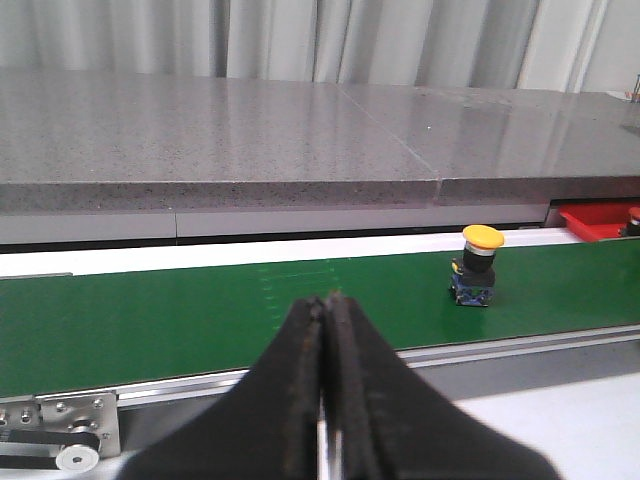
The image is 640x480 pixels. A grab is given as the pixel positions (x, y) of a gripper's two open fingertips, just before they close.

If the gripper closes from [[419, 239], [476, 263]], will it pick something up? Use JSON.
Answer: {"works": false, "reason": "finger_hits_object"}

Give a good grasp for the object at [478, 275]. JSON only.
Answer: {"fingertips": [[446, 256], [509, 266]]}

